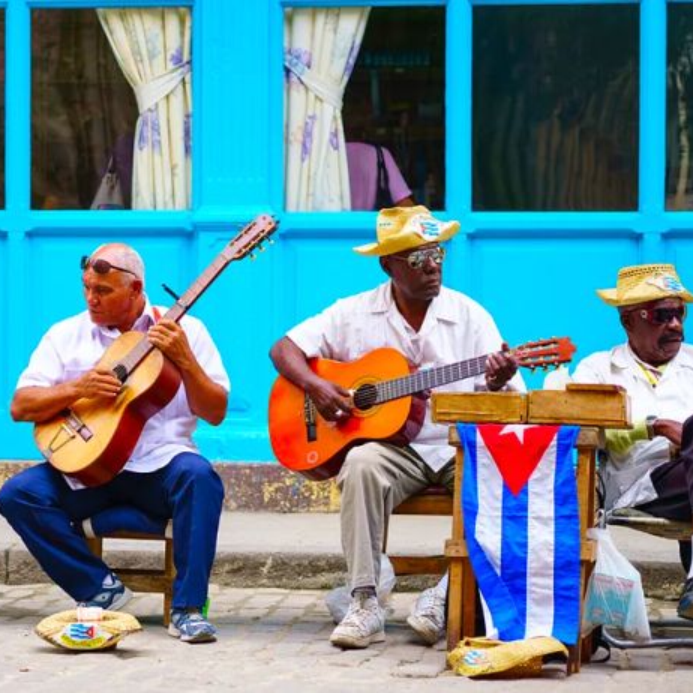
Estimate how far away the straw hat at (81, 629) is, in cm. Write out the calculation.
Opposite edges: (35, 629), (140, 629)
True size ≈ 36.3 cm
Size in pixels = 140 - 35 = 105 px
Focal length ≈ 3500 px
Distance from the camera = focal length × true size / size in pixels = 3500 × 36.3 / 105 = 1210.0 cm
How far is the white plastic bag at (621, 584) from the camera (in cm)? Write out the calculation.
Opposite edges: (604, 527), (592, 628)
True size ≈ 34.0 cm
Size in pixels = √((604 - 592)² + (628 - 527)²) = 102 px
Distance from the camera = focal length × true size / size in pixels = 3500 × 34.0 / 102 = 1166.7 cm
